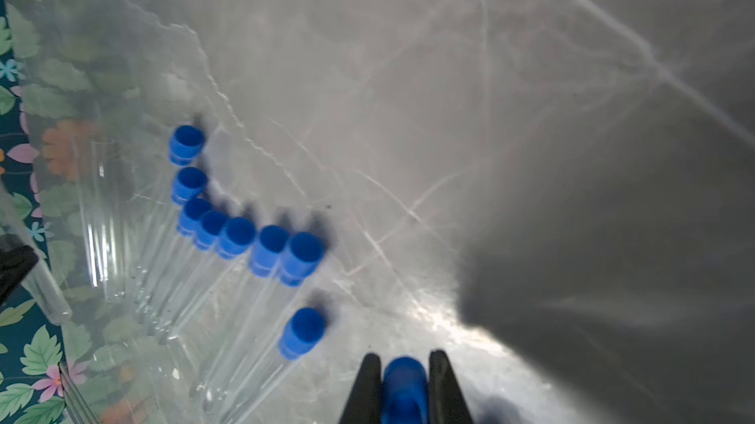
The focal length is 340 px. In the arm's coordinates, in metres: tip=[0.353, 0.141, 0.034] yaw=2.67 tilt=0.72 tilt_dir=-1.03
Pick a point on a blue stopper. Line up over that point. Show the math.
Blue stopper: at (402, 401)
Where the gripper would land: (439, 334)
Error right in the image ~ 0.008 m, after correcting for the viewing angle (in raw pixels, the point is left of the landing spot)
Error up in the image ~ 0.001 m
Image right, in the arm's axes = (cos(yaw), sin(yaw)) = (cos(2.67), sin(2.67)) = (-0.891, 0.454)
Image up, in the arm's axes = (-sin(yaw), cos(yaw)) = (-0.454, -0.891)
Move = error right * image right + error up * image up = 0.008 * (-0.891, 0.454) + 0.001 * (-0.454, -0.891) = (-0.008, 0.003) m
New position = tip + move = (0.353, 0.141) + (-0.008, 0.003) = (0.345, 0.144) m
Length of the move = sqrt((-0.008)**2 + 0.003**2) = 0.009 m
Lined up before the move (within 0.02 m)? 0.009 < 0.02, so yes
